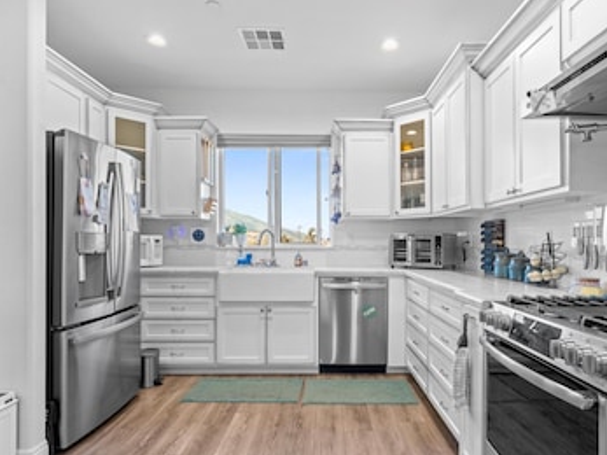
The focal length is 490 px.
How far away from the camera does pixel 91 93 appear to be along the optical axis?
4.31 meters

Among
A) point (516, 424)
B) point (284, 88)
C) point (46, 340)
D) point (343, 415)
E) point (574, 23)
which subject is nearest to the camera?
point (516, 424)

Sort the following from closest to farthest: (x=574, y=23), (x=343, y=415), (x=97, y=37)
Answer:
(x=574, y=23) → (x=343, y=415) → (x=97, y=37)

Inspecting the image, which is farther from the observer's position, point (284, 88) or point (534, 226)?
point (284, 88)

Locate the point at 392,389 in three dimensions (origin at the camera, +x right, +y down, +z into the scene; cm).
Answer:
(71, 128, 382)

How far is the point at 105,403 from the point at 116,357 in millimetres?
290

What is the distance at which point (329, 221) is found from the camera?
518 centimetres

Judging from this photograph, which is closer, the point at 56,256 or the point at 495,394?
the point at 495,394

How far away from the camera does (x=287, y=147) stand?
525 centimetres

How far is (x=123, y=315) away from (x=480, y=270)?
2.86 meters

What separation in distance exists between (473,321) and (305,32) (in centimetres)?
257

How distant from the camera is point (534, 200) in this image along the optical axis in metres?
2.48

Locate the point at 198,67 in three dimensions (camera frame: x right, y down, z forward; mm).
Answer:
(-933, -1441, 4556)

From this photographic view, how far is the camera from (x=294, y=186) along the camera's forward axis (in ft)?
17.2

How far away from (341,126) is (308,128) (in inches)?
19.5

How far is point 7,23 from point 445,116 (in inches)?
114

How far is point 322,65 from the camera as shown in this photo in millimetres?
4445

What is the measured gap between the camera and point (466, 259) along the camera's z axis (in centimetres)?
451

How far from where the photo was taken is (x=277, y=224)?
5.22 m

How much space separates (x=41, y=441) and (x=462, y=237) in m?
3.62

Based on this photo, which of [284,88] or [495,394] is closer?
[495,394]

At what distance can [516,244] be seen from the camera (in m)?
3.44

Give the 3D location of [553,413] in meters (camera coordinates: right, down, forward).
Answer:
(0.76, 0.57, 1.44)
